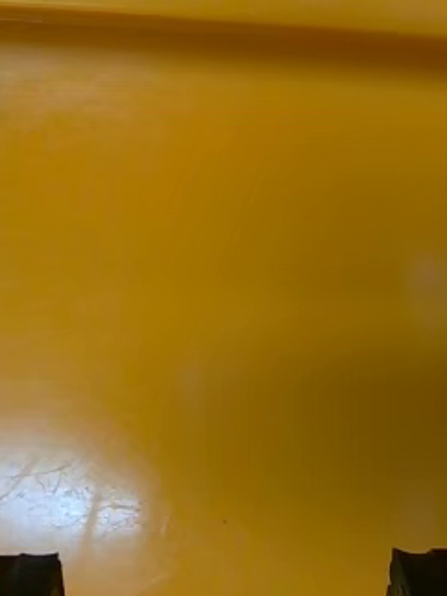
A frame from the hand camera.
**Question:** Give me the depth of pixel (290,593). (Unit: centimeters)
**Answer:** 27.6

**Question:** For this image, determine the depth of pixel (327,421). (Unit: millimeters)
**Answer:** 248

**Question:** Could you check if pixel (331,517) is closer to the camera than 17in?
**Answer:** yes

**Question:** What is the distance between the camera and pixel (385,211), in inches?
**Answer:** 8.7

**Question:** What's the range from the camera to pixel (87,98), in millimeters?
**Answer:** 205

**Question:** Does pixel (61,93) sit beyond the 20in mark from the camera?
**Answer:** no

